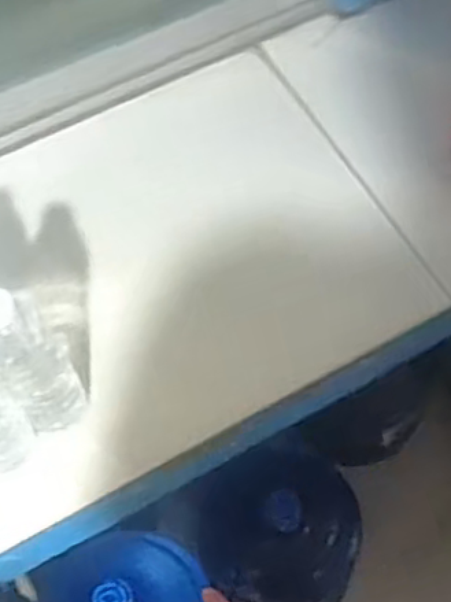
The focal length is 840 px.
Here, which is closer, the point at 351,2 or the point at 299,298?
the point at 299,298

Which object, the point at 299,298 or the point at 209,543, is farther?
the point at 209,543

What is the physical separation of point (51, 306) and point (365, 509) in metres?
0.902

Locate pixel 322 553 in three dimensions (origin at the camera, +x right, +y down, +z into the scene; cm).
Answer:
(14.9, 38.9, 125.8)

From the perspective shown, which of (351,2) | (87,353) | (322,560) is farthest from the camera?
(322,560)

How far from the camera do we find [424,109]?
98.1 centimetres

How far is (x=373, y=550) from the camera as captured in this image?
1580mm

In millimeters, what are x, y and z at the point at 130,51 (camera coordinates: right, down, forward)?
(-104, -278, 1034)

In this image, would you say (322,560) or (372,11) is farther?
(322,560)

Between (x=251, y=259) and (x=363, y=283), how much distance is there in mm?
128

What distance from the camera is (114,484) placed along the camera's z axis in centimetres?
84.2

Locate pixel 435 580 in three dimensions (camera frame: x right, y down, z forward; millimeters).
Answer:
(412, 549, 1577)

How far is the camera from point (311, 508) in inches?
49.81

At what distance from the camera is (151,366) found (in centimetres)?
91.9

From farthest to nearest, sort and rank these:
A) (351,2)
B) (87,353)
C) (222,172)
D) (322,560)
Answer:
(322,560) > (351,2) > (222,172) > (87,353)

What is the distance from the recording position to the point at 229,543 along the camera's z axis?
1.295 m

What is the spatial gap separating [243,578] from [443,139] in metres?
0.730

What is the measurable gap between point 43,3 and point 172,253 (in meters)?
0.297

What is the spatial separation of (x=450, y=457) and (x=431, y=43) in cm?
85.4

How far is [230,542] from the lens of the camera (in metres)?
1.294

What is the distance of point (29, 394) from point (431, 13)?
69.5 cm

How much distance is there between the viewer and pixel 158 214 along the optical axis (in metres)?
0.962

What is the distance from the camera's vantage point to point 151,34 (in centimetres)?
103.2
